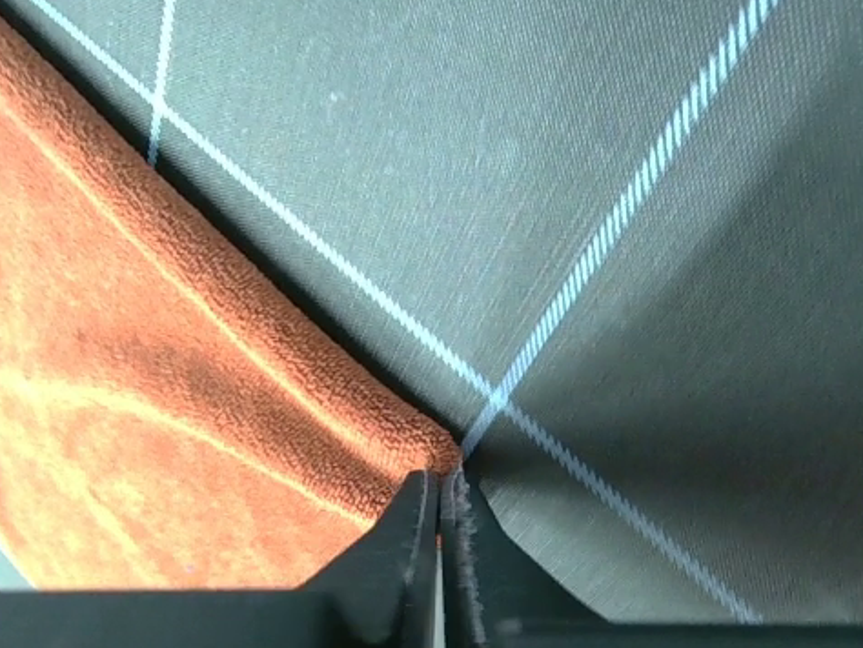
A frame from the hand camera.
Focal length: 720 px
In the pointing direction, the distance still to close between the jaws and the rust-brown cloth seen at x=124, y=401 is 0.053 m.
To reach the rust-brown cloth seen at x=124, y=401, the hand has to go left.
